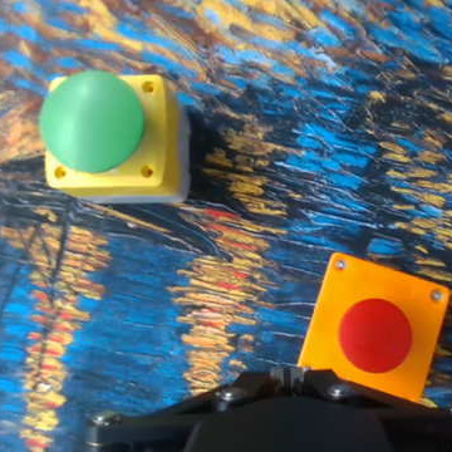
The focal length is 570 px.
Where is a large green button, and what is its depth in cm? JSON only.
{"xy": [91, 113], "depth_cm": 32.4}
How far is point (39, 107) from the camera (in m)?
0.416
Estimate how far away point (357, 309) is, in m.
0.306
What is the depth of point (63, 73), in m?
0.421
